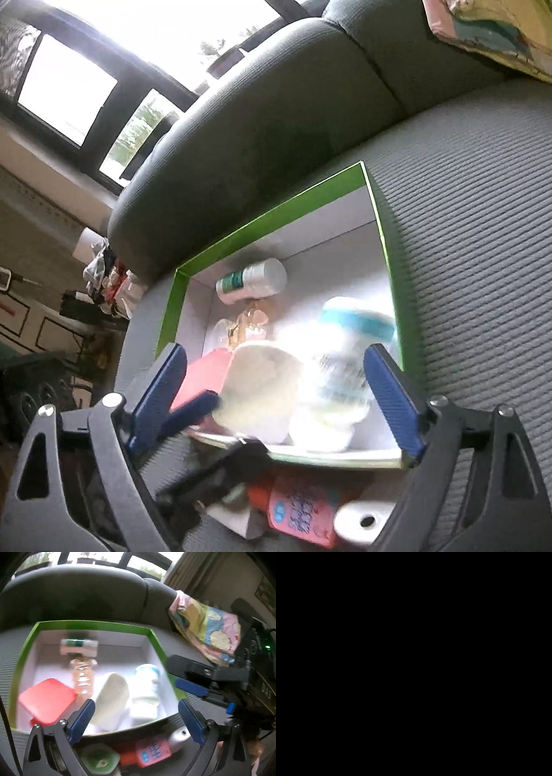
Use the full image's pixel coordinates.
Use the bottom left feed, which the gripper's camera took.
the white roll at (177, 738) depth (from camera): 0.133 m.
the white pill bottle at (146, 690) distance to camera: 0.170 m.
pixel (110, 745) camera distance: 0.111 m.
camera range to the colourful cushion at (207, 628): 0.559 m.
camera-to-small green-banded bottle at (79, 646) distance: 0.192 m.
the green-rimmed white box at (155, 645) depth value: 0.244 m.
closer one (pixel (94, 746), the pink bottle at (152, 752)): Pixel (94, 746).
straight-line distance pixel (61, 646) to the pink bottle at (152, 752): 0.251 m.
